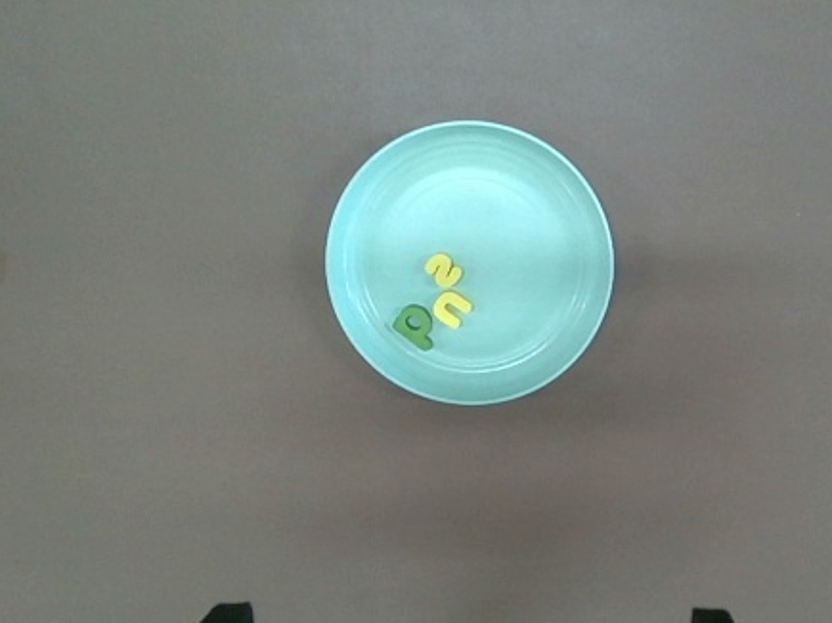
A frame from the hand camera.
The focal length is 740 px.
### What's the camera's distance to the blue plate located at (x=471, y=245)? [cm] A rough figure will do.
53 centimetres

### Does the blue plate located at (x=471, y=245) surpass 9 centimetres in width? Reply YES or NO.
YES

